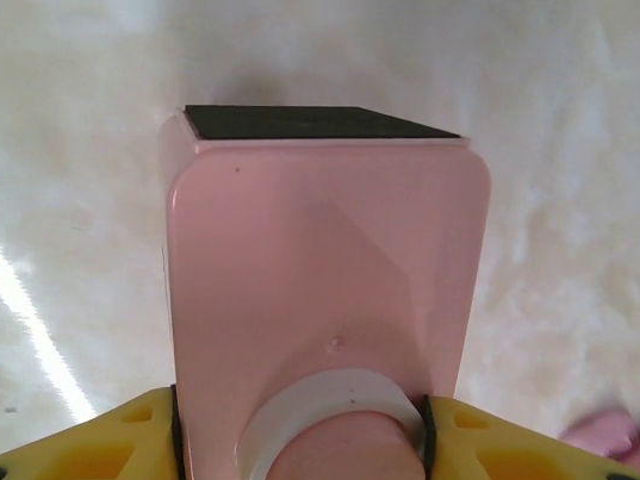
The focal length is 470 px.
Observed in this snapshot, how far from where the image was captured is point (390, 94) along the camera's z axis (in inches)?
6.29

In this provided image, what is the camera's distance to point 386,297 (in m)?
0.079

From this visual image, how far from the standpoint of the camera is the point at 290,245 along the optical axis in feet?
0.235

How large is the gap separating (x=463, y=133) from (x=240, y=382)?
13.3cm

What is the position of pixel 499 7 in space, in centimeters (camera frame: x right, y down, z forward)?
(6.1, -7.8, 16.1)

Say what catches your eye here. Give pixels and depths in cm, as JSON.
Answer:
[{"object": "box", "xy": [322, 261], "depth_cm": 7.4}]

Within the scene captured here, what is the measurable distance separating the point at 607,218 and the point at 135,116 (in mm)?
201

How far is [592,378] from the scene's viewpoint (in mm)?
258

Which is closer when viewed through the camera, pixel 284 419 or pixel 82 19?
pixel 284 419

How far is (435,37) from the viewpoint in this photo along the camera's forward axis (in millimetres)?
158

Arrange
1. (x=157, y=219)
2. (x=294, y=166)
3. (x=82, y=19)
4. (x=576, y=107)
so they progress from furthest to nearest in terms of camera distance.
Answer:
(x=576, y=107)
(x=157, y=219)
(x=82, y=19)
(x=294, y=166)

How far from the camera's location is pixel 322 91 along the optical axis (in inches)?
5.98

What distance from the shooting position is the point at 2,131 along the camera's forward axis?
0.127 meters

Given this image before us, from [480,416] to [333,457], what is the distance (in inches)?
1.16

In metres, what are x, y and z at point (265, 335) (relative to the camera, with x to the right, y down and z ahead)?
(-0.009, 0.015, 0.075)

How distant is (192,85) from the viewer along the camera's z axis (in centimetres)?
13.9

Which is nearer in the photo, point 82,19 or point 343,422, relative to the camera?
point 343,422

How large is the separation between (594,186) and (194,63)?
171 mm
